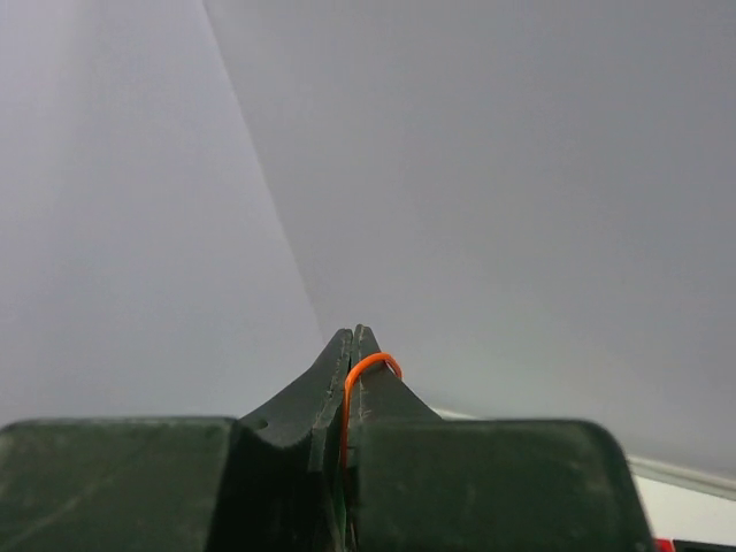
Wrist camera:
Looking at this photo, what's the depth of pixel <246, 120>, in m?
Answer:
Roughly 0.898 metres.
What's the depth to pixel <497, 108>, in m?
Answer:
0.605 metres or so.
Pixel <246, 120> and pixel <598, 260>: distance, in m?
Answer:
Around 0.688 metres, point to point.
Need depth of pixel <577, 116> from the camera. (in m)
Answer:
It's roughly 0.555 metres from the lens.
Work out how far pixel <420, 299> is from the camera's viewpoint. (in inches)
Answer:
That's 34.2 inches.
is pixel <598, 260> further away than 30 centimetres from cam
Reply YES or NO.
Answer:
YES
